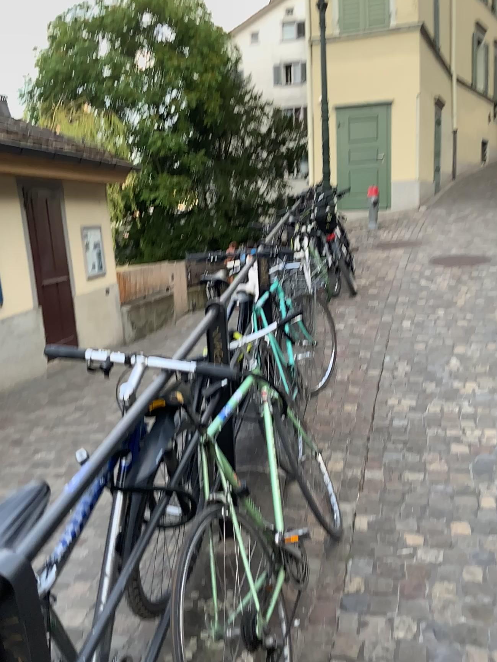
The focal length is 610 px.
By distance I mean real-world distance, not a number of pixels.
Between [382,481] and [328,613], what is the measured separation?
2.96 ft

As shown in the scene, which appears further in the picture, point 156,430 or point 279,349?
point 279,349

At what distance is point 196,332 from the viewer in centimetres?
202

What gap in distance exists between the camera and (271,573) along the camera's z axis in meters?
2.12

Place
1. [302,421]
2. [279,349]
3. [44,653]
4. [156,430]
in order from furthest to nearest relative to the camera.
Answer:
[302,421] → [279,349] → [156,430] → [44,653]

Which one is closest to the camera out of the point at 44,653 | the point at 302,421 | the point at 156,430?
the point at 44,653

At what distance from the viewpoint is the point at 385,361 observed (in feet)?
14.6

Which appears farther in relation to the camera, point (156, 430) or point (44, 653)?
point (156, 430)

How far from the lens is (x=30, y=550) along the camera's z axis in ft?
3.00

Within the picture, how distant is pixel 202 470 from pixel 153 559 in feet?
1.15

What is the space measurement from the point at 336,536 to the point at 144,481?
1113mm

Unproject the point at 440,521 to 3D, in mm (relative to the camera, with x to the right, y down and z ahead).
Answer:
(800, 797, 2558)

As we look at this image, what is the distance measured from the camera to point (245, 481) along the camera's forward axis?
112 inches

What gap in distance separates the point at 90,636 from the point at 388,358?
3.53m

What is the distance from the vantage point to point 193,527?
1.69 meters

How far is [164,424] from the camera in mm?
1805

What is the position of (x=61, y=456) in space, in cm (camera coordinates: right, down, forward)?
(-135, 90, 441)

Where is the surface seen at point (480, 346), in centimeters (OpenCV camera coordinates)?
(172, 12, 453)

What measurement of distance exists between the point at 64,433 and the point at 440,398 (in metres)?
2.95

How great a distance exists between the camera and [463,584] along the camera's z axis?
2.20 metres

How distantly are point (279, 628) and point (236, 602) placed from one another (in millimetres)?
165

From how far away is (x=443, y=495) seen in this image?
274 centimetres
